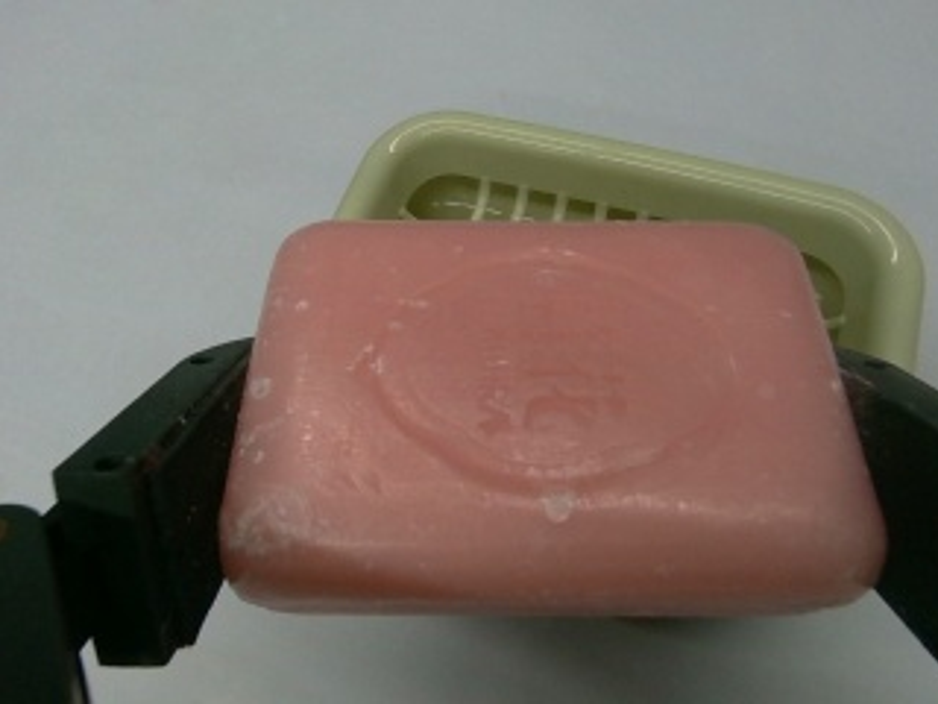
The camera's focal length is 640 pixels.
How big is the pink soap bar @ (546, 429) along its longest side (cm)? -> 7.2 centimeters
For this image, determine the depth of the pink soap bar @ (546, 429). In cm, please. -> 7.2 centimeters
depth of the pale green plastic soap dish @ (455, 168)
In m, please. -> 0.159 meters
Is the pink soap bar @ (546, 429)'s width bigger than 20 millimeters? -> Yep
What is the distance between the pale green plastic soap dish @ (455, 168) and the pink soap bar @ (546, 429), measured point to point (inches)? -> 4.1 inches
